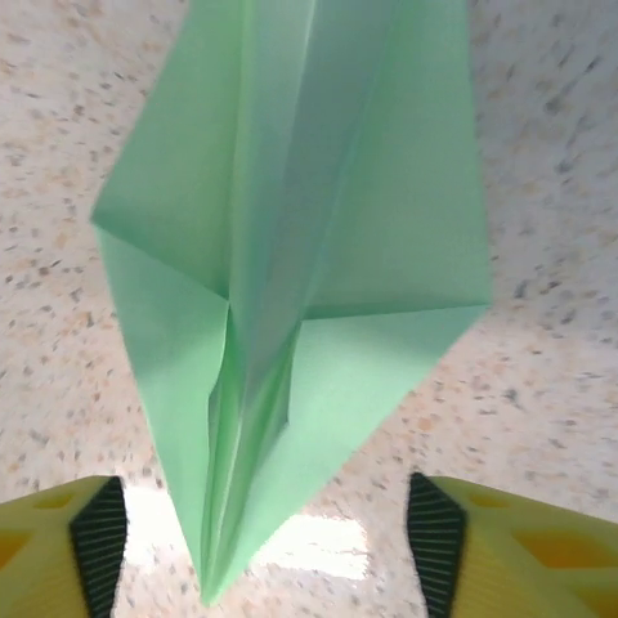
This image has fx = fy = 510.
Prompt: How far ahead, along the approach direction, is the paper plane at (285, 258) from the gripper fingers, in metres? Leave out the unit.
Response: 0.07

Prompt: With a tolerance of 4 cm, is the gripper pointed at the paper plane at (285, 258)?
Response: Yes.

